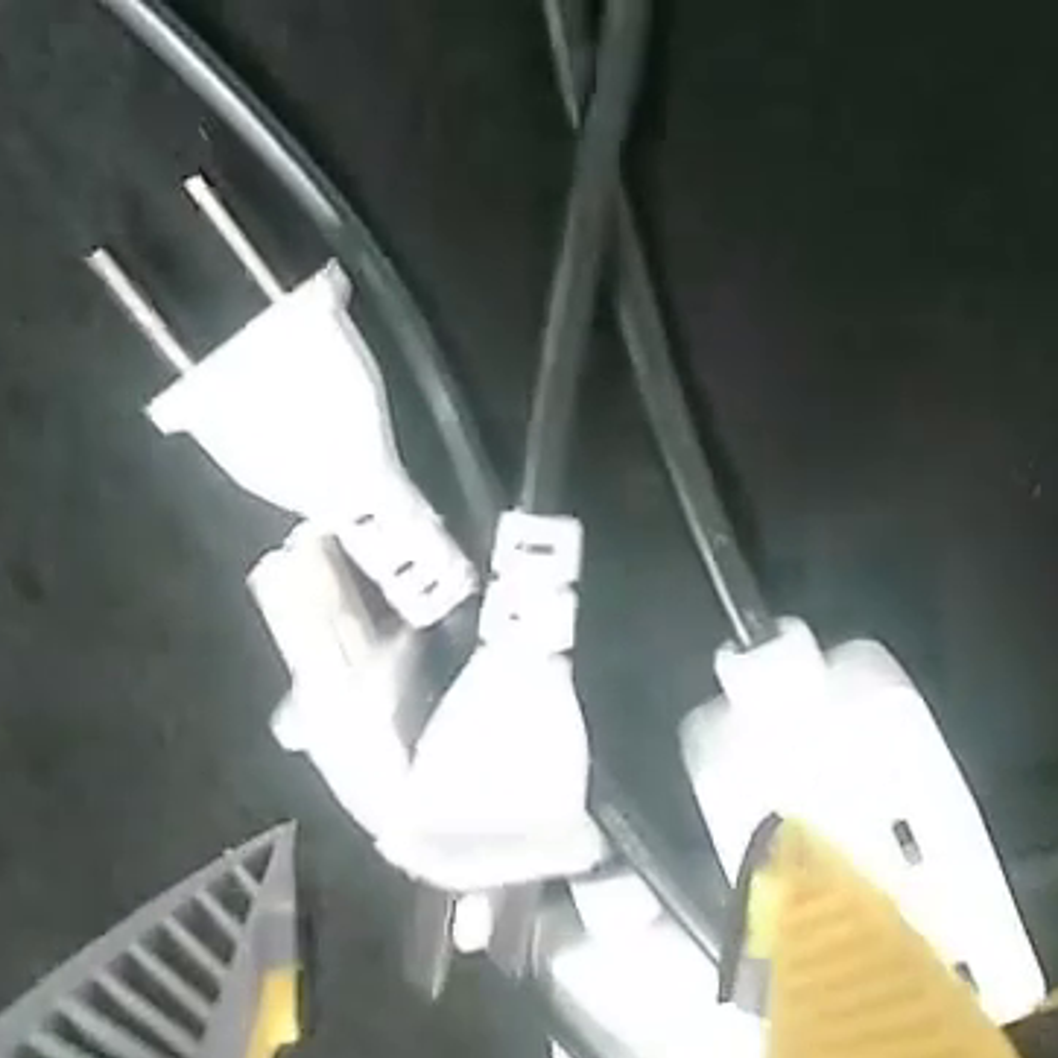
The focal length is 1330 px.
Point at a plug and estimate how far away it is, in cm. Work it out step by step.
Position in the image: (287, 407)
Opposite edges: (202, 448), (379, 372)
Size in the image = sqrt((379 - 202)^2 + (448 - 372)^2) = 193 px
Physical size: about 2.2 cm
Depth = focal length * physical size / size in the image = 1330 * 2.2 / 193 = 15.2 cm
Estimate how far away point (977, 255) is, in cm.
14.6
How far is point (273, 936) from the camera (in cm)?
11.5
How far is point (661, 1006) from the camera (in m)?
0.17
